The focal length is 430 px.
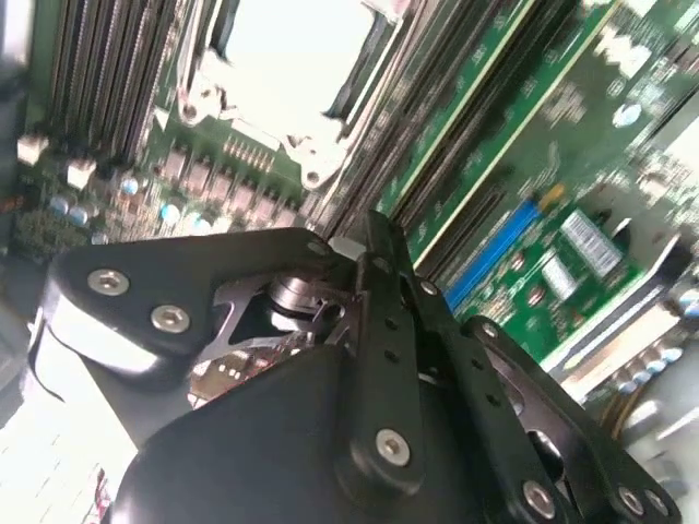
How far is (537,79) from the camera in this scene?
14.2cm

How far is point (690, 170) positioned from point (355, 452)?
0.183 m

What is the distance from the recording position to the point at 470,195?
175mm

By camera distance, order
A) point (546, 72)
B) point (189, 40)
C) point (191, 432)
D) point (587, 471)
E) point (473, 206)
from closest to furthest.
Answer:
point (191, 432)
point (587, 471)
point (546, 72)
point (189, 40)
point (473, 206)

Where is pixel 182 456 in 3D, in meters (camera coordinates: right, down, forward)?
(-0.022, 0.026, 0.057)

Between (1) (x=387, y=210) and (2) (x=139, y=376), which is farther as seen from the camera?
(1) (x=387, y=210)

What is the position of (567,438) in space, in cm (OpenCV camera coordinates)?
(4.9, 4.0, 9.6)

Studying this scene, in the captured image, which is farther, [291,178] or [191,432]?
[291,178]

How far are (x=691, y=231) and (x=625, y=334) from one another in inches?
2.12

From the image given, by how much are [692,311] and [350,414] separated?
0.206 m

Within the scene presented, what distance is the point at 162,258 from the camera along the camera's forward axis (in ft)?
0.280

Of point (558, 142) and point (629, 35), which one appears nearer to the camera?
point (629, 35)

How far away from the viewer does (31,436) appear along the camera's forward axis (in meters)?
0.168

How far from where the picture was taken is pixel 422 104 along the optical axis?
0.541ft

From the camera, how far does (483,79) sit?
0.157 m

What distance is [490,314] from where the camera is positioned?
17.3cm

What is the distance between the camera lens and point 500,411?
0.271 feet

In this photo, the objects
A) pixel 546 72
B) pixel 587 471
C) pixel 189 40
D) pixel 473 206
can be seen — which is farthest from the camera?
pixel 473 206

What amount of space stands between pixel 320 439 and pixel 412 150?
132mm

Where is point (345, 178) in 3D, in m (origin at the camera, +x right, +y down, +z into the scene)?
(-0.001, -0.034, 0.184)

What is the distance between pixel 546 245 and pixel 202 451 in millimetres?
143

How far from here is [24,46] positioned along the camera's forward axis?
0.166 metres

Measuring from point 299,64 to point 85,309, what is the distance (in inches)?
4.76
